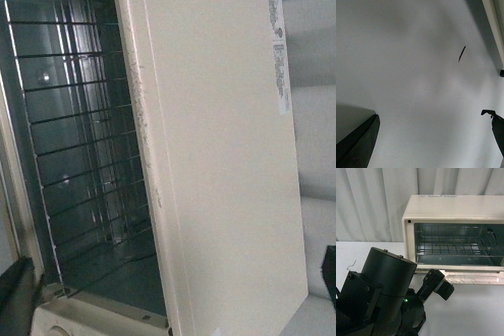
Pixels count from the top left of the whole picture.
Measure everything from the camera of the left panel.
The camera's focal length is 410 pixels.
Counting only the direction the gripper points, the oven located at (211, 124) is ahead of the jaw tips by 16 cm.
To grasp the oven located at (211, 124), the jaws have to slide right.
